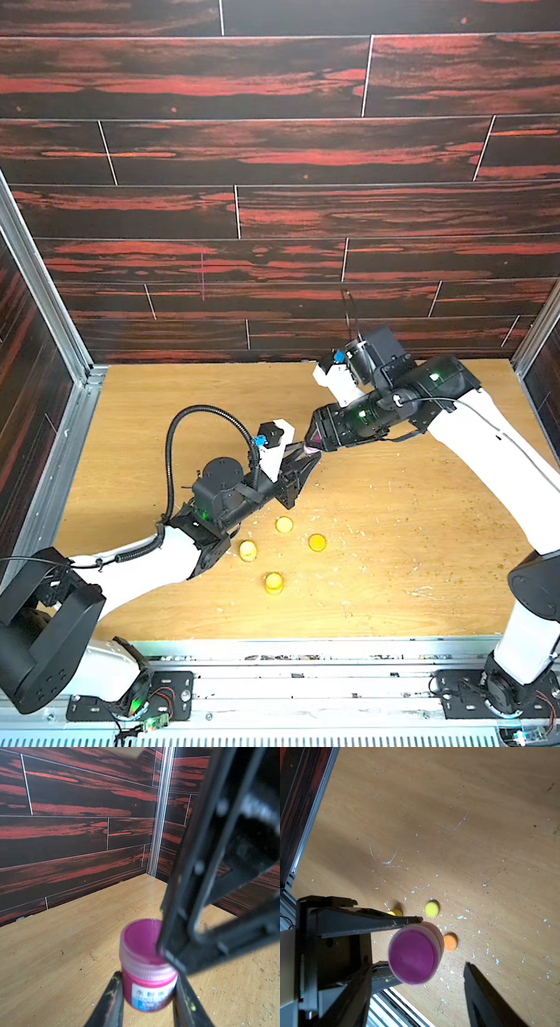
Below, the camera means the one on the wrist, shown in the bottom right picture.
Q: Could a parallel gripper set to 0.6 in close around the lid near (413, 955)? Write 1 for yes and 0 for no.
A: 0
Q: What depth would a depth sensor at the camera report for the lid near (413, 955) (inches)? Just the number.
A: 3.7
